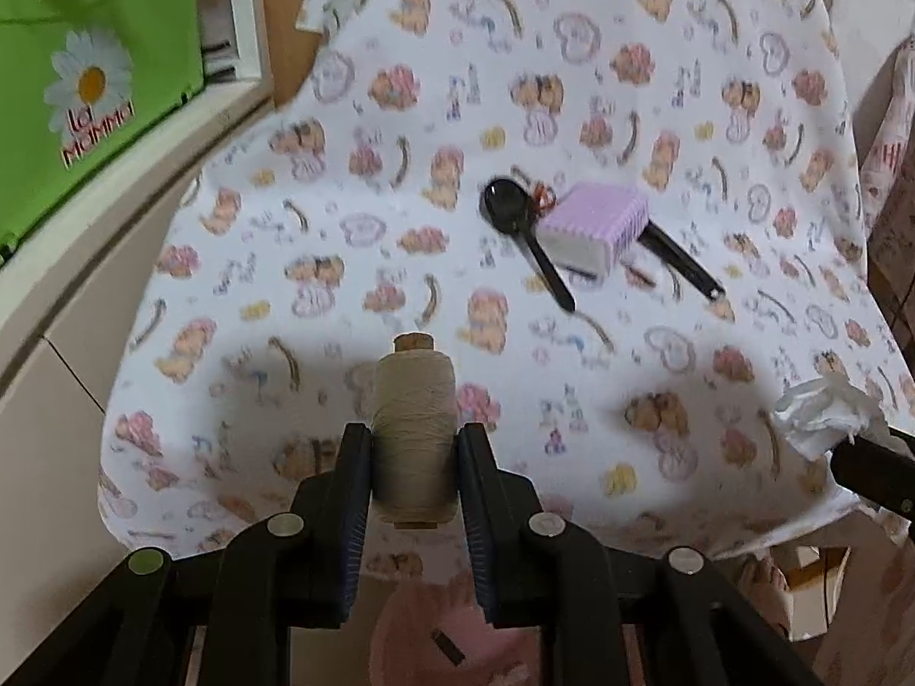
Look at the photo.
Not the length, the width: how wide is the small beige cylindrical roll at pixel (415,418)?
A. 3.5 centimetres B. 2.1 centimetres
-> B
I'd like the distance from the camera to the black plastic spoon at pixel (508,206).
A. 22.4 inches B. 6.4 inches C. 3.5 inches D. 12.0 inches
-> D
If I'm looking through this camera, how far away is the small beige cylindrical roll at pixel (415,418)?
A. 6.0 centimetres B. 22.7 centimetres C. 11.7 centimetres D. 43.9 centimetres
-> C
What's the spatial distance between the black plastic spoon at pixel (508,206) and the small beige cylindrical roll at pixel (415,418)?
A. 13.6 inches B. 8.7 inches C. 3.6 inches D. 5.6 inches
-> B
